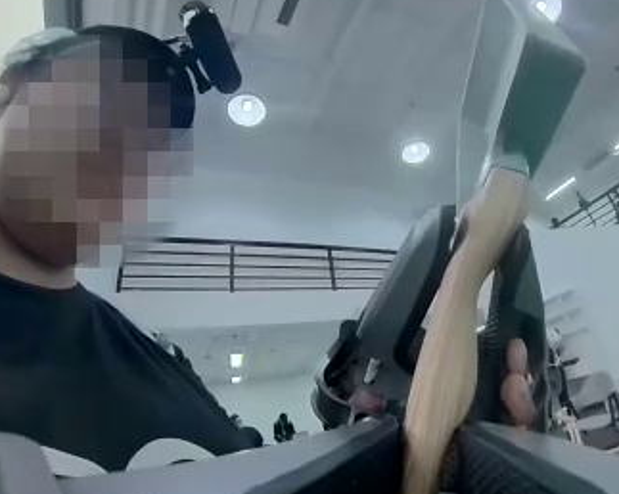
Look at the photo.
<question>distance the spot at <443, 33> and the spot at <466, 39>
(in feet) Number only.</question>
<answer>1.4</answer>
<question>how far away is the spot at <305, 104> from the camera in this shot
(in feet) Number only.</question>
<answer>15.6</answer>
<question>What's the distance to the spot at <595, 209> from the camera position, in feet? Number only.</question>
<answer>12.9</answer>
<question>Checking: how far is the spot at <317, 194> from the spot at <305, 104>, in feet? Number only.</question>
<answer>5.2</answer>
